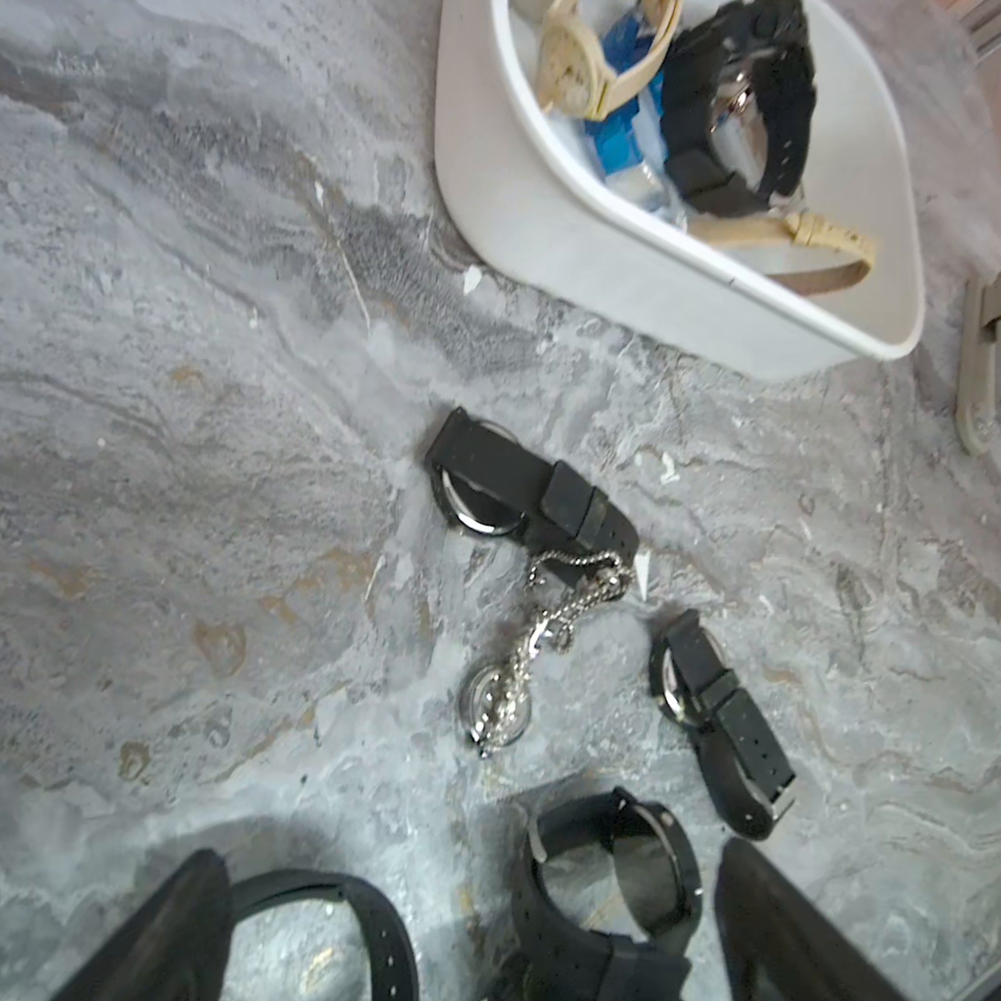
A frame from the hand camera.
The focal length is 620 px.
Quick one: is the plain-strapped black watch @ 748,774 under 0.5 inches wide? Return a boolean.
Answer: false
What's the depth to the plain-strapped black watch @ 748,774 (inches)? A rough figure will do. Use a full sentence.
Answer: In camera coordinates, the plain-strapped black watch @ 748,774 has a depth of 9 inches.
